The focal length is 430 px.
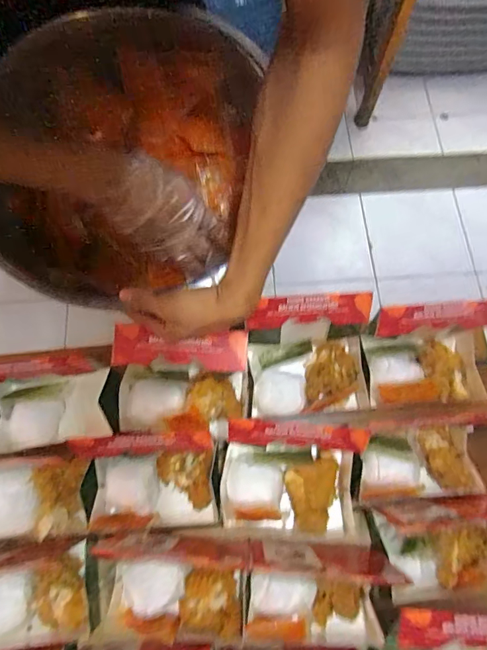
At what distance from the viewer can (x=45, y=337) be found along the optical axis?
3.955 feet

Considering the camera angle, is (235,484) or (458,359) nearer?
(235,484)

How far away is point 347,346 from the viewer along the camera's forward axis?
707mm

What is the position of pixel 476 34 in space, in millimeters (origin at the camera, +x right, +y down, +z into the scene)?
(807, -1009, 1484)

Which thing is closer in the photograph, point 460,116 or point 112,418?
point 112,418

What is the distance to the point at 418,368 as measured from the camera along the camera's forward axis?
66.2 cm

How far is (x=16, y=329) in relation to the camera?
1.20 metres

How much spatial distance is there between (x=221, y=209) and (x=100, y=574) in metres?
0.52

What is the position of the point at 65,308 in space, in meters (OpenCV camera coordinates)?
(-0.514, -0.047, 1.238)

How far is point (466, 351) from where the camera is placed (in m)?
0.67

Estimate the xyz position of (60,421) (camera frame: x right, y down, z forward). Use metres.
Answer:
(-0.282, 0.148, 0.660)

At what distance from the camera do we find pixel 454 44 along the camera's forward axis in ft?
5.07

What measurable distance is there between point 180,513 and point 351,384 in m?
0.32

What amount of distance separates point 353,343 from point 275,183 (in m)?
0.41

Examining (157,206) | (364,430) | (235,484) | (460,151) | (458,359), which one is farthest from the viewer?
(460,151)

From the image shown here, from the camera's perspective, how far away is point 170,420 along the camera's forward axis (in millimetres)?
630

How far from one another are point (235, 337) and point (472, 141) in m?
1.33

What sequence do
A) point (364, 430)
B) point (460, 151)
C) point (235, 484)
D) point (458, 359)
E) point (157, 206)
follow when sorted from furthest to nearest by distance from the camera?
point (460, 151) > point (458, 359) > point (235, 484) > point (364, 430) > point (157, 206)

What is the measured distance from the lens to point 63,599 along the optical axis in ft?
1.81

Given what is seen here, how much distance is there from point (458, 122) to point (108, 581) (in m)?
1.62

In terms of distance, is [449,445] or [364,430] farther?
[449,445]

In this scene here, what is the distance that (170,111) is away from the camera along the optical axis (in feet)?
1.79

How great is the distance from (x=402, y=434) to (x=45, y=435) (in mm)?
539
